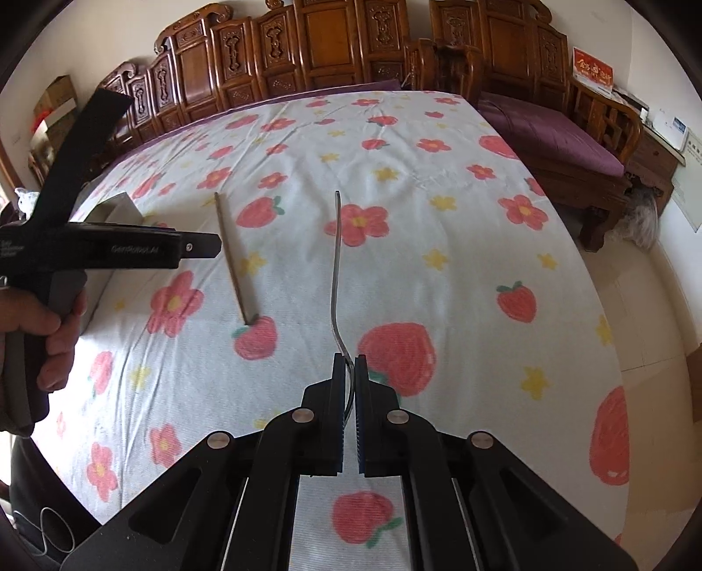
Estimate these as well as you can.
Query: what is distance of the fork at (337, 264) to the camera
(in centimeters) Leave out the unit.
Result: 20.9
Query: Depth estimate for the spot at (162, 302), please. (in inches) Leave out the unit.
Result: 8.3
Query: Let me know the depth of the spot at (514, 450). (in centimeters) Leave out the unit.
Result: 11.9
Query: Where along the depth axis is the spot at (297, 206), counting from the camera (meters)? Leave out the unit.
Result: 0.256
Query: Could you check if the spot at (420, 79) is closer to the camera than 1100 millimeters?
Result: Yes.
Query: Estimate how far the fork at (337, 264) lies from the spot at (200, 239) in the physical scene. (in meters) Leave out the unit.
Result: 0.105
